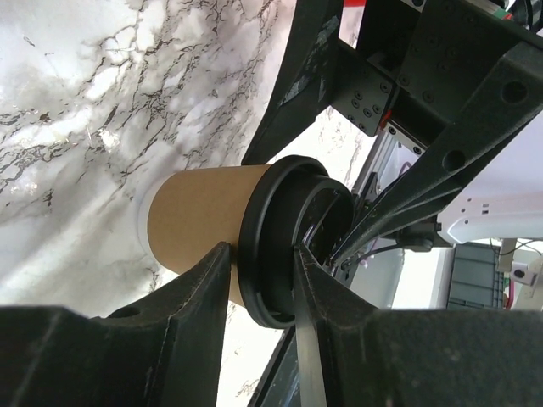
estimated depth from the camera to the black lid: 14.3 cm
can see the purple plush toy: No
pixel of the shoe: No shoe in this image
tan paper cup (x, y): (199,216)
